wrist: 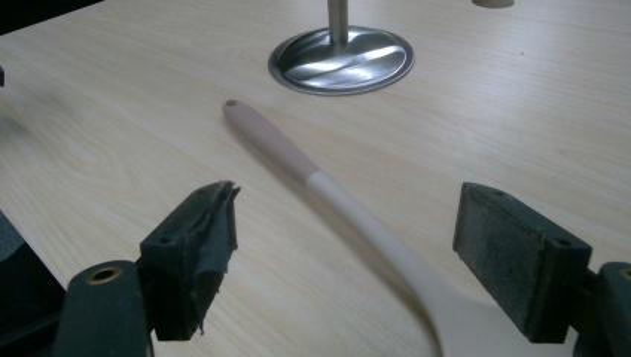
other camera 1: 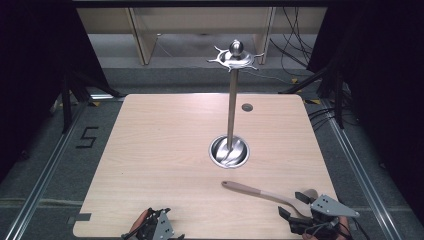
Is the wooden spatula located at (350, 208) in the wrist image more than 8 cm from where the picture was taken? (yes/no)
Yes.
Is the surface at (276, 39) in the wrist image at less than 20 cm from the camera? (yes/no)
No.
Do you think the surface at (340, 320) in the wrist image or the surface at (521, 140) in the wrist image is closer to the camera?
The surface at (340, 320) in the wrist image is nearer the lens.
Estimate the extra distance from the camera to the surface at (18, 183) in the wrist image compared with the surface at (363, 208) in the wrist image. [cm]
About 5.2 cm.
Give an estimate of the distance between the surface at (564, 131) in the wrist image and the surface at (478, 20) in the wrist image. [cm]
Around 20.9 cm.
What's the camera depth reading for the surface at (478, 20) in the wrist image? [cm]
Its depth is about 37.8 cm.
